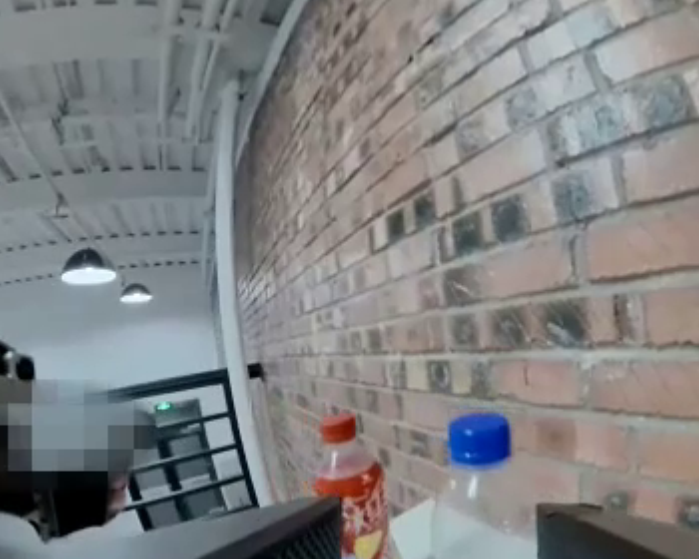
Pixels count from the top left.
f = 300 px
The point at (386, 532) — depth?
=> 20.7 cm
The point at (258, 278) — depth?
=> 156.9 cm
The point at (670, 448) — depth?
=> 13.2 cm
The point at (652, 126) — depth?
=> 17.4 cm
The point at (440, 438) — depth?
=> 39.7 cm
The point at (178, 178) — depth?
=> 337.9 cm
